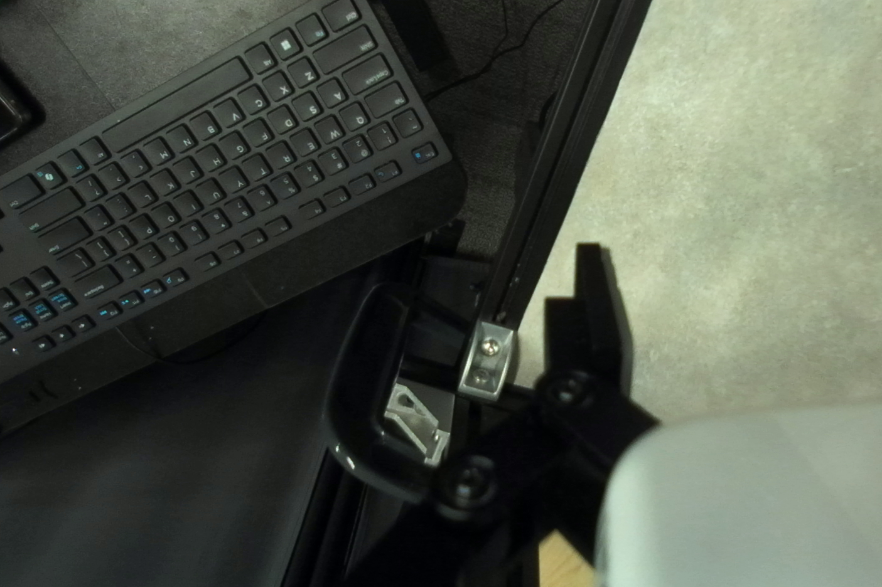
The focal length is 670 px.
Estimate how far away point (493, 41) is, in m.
1.129
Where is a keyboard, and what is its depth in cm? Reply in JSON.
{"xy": [289, 132], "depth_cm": 44.0}
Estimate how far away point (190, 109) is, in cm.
43.5
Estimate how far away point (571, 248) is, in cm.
30.2
